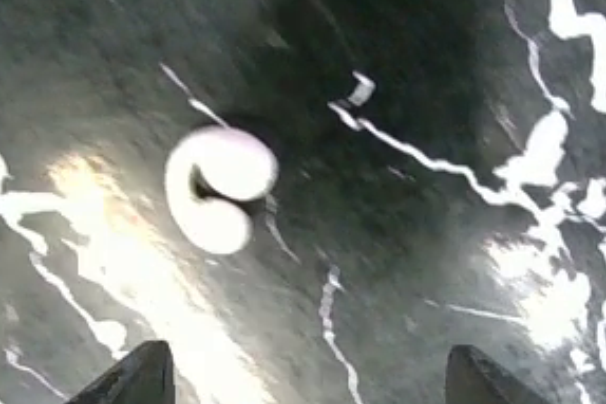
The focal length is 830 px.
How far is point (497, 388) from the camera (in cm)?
11.8
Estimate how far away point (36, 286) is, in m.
0.204
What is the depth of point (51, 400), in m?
0.215
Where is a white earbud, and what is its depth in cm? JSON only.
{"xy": [233, 163], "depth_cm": 18.8}
